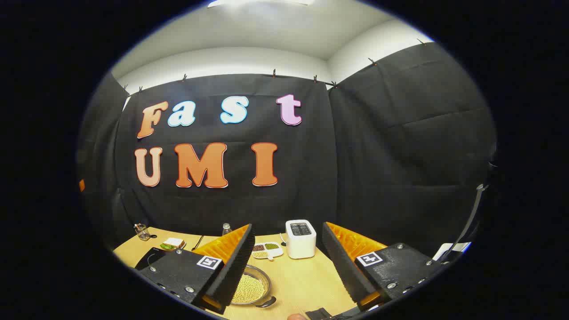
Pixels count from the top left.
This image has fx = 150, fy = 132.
Operator: Looking at this photo, is the small divided dish at (267, 250) farther from the camera than the surface at (298, 63)?
A: No B: Yes
Robot: A
Operator: So how far away from us is the white toaster at (300, 238) in this picture?
A: 29 inches B: 43 inches C: 64 inches D: 19 inches
Robot: D
Operator: Are the camera and the surface at (186, 124) more than 20 inches apart?
A: No B: Yes
Robot: B
Operator: What distance is the surface at (274, 166) from the camera at?
A: 37 inches B: 67 inches
Robot: A
Operator: More than 40 inches between the camera and the surface at (372, 149)?
A: No B: Yes
Robot: A
Operator: Checking: how far is the surface at (341, 157) from my camera right now?
A: 39 inches B: 18 inches
Robot: A
